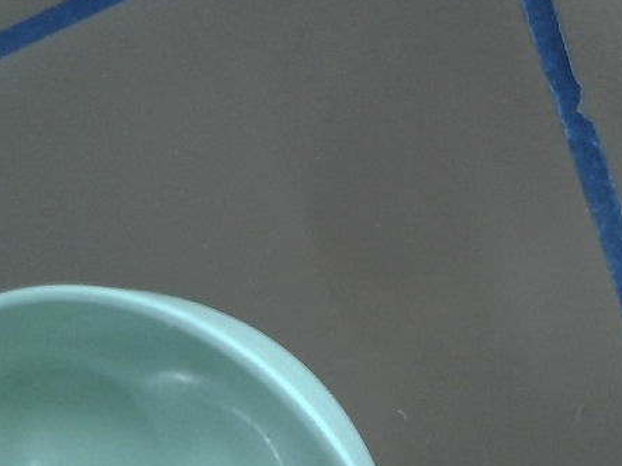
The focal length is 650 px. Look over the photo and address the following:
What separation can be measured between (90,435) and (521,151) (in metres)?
0.17

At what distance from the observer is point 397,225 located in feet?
0.78

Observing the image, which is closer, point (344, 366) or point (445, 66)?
point (445, 66)

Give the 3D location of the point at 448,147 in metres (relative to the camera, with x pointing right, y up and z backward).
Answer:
(0.049, 0.031, -0.230)

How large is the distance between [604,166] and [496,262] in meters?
0.05

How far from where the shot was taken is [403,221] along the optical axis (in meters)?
0.24

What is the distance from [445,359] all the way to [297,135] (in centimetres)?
10.0

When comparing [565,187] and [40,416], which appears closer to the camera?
[40,416]

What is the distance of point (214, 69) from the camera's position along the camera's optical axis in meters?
0.25

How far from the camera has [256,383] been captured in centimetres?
19.5

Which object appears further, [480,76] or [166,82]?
[166,82]

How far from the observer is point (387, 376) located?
247 mm

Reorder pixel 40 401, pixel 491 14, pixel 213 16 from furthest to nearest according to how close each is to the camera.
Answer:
pixel 213 16
pixel 491 14
pixel 40 401

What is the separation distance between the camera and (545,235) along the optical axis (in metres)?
0.23

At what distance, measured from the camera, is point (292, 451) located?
0.19 metres

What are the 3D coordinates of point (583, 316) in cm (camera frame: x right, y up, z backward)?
(9.5, -2.9, -22.5)

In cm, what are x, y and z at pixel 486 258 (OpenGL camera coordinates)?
(6.3, -0.9, -23.2)

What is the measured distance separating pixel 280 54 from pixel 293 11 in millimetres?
16

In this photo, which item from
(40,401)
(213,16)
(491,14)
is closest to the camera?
(40,401)

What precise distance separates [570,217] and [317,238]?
0.09 m

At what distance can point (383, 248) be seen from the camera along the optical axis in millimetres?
241

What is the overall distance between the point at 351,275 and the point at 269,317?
0.04 m

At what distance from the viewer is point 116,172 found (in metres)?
0.27
